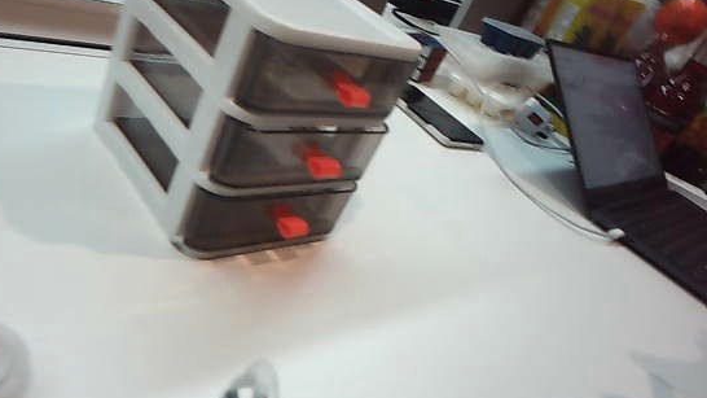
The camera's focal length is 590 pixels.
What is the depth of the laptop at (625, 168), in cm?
71.0
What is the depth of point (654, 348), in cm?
49.6
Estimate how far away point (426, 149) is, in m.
0.696
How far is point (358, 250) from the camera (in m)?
0.453
